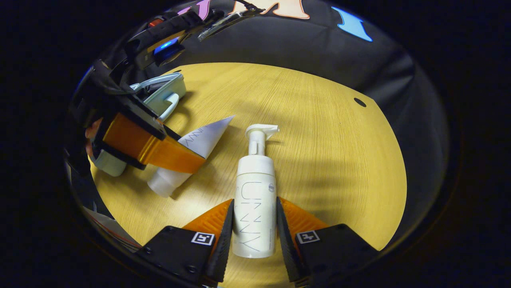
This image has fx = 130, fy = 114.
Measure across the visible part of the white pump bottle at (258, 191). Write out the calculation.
Actual size ≈ 4.2 cm
Opposite edges: (235, 190), (276, 192)
Apparent size = √((276 − 235)² + (192 − 190)²) = 41 px
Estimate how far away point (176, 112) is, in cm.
25.1
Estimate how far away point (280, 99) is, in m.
0.278
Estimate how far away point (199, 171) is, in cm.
16.6
